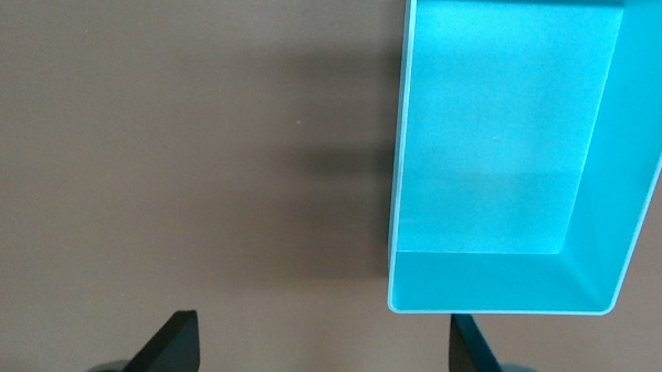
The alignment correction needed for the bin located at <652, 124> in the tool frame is 11.3 inches to the right and 2.9 inches up.
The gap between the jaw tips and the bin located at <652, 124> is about 14.9 inches.
